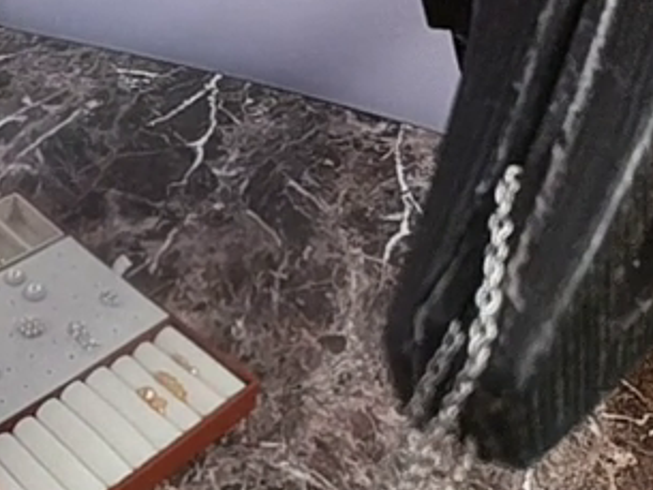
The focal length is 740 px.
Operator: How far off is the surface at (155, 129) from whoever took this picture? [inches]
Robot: Approximately 22.4 in
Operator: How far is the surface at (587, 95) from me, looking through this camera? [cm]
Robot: Approximately 6.1 cm
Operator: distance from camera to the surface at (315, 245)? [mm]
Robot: Approximately 496 mm
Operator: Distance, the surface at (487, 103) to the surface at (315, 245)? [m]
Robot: Approximately 0.430 m
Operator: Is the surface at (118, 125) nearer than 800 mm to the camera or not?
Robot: Yes
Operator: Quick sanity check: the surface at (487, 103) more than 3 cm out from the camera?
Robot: Yes
